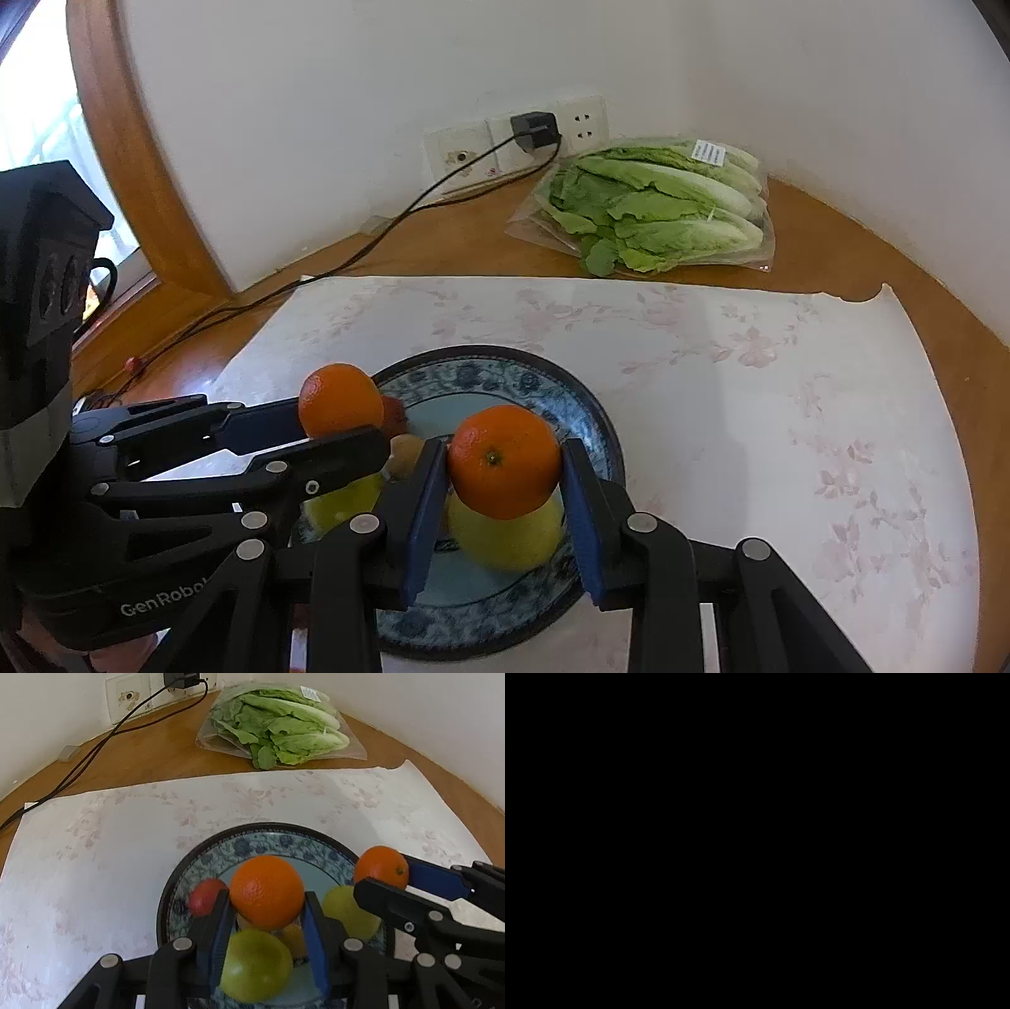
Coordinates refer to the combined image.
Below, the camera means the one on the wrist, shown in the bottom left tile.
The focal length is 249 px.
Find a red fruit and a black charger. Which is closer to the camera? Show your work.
Red fruit: at (204, 897), depth ≈ 15.2 cm
Black charger: at (180, 676), depth ≈ 35.3 cm
Depths: 15.2 < 35.3
Closer: red fruit
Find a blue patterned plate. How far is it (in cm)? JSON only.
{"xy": [274, 843], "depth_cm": 21.7}
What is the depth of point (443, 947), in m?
0.071
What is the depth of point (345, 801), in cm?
28.9
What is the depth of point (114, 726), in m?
0.354
